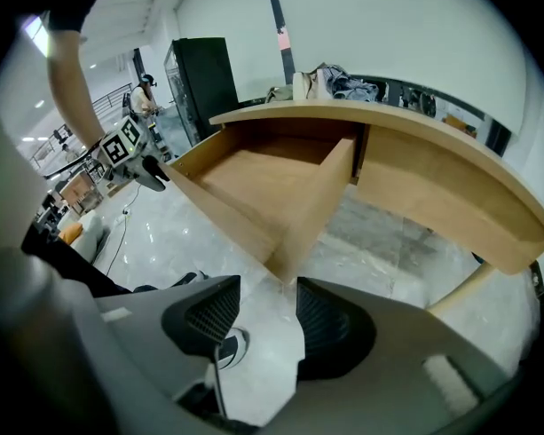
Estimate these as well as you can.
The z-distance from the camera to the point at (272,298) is 39.6 cm.
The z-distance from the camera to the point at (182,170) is 28.8 cm.
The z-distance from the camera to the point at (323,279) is 41.4 cm.
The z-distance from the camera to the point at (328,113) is 12.6 cm.
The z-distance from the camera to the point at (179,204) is 83.9 cm.
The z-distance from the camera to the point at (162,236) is 65.4 cm.
